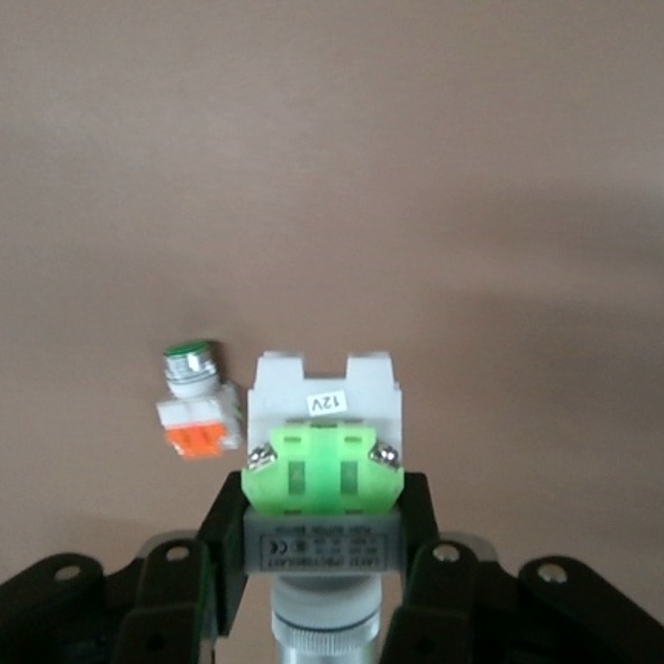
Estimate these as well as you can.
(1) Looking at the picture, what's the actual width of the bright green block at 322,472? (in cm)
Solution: I'd say 2.1 cm.
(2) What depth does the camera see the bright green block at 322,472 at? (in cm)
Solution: Approximately 14.3 cm.
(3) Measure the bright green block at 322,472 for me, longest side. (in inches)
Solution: Roughly 1.5 in at its longest.
